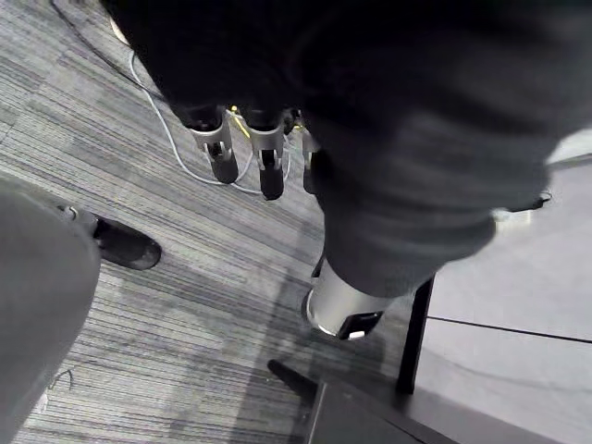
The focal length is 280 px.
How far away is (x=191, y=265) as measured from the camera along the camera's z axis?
0.584m

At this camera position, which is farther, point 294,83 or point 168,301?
point 168,301

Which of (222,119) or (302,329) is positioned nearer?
(222,119)

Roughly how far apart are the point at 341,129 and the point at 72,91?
0.683 meters

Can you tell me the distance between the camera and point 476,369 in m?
0.692

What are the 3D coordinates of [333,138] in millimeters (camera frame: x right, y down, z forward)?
(7, -23, 69)

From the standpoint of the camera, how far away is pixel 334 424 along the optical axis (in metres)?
0.386

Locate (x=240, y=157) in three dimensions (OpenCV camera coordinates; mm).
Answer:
(-150, -173, 657)

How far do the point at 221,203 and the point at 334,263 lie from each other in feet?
1.850

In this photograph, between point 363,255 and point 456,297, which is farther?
point 456,297

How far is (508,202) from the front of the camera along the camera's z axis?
7.0cm

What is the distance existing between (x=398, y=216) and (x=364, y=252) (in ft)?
0.063

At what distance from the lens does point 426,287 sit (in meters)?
0.907

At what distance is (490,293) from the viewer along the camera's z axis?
735 millimetres

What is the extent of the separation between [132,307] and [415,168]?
1.974ft

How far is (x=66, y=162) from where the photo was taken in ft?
1.674

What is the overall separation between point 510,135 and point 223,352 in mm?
646

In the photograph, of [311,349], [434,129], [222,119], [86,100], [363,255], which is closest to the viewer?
[434,129]

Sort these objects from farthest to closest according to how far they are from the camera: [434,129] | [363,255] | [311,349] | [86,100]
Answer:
[311,349] → [86,100] → [363,255] → [434,129]

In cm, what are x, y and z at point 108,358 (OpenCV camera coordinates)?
(-35.2, 23.0, 50.5)

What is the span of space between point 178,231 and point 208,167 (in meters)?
0.156

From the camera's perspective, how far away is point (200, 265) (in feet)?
1.942

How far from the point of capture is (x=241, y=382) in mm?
610
